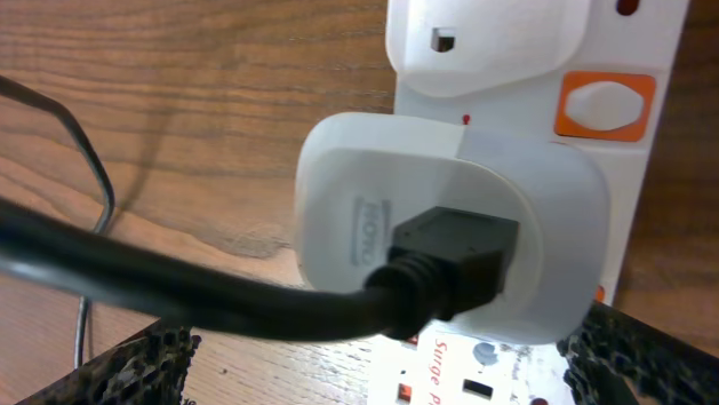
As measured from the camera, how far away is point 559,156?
71 millimetres

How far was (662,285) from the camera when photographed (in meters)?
0.111

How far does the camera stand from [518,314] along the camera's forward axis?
72 mm

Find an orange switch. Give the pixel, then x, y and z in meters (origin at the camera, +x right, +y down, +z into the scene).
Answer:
[604,105], at (0.058, -0.023, 0.087)

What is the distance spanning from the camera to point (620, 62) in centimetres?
8.5

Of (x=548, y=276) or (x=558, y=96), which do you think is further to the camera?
(x=558, y=96)

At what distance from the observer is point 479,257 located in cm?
4.6

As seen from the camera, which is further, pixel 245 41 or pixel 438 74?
pixel 245 41

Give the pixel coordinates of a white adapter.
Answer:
[358,168]

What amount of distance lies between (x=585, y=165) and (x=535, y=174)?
0.036ft

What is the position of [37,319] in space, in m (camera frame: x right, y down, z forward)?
(-0.233, 0.085, 0.266)

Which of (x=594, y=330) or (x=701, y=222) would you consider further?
(x=701, y=222)

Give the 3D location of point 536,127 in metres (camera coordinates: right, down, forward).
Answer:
(0.044, -0.019, 0.092)

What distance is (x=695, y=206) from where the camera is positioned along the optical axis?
0.342ft

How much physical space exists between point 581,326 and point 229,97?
0.152m

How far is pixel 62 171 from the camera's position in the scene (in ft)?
0.721

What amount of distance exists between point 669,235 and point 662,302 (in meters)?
0.021

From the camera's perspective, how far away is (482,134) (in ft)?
0.244

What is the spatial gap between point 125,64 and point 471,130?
0.604 ft
